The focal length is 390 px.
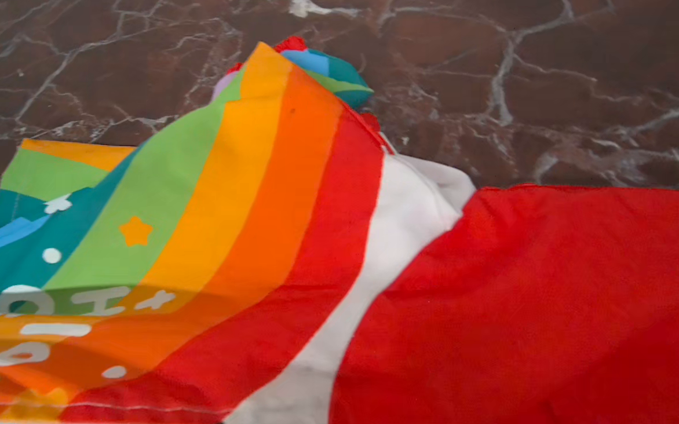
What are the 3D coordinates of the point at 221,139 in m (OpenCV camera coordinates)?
(-0.070, -0.039, 0.228)

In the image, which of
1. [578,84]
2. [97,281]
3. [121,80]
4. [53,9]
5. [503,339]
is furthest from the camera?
[53,9]

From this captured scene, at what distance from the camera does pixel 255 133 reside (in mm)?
229

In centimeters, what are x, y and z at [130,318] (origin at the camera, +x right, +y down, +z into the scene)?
(-9.9, 4.7, 17.6)

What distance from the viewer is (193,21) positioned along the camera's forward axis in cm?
37.6

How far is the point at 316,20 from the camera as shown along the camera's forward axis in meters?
0.36

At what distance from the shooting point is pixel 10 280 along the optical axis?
201 mm

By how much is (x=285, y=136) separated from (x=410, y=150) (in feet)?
0.34

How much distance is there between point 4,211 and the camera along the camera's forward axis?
0.27m

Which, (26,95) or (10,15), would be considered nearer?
(26,95)

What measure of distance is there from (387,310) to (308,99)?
0.396 feet

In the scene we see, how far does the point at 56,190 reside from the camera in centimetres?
26.9

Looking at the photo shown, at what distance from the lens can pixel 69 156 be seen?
0.28m

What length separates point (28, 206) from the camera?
10.55 inches

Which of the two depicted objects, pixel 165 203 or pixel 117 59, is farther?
pixel 117 59

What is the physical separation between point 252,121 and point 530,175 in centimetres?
18.4

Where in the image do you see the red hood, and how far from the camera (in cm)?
[620, 346], 18.6 cm

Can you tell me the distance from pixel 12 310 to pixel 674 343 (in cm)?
33.3
